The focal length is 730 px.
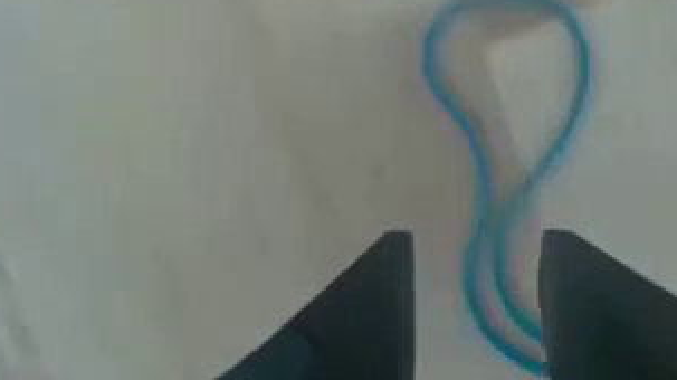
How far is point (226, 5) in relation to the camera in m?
0.181

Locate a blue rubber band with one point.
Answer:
[503, 157]

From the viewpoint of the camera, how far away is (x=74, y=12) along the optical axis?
0.191 metres

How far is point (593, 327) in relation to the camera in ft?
0.266

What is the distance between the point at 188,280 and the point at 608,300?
0.434 ft

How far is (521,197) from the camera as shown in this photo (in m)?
0.169

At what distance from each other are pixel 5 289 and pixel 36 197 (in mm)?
27

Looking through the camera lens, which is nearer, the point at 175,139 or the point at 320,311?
the point at 320,311

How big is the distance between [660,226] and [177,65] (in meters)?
0.124

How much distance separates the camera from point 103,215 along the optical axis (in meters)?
0.195

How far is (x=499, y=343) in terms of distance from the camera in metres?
0.174

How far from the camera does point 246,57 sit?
7.14 inches

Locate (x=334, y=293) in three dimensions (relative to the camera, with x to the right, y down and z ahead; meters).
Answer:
(0.000, 0.012, 0.085)

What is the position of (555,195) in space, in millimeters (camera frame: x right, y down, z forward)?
(51, 1, 167)

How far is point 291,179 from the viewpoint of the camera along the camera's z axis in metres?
0.182

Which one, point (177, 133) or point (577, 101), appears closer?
point (577, 101)

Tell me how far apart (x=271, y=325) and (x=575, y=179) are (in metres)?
0.084

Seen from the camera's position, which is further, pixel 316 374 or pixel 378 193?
pixel 378 193
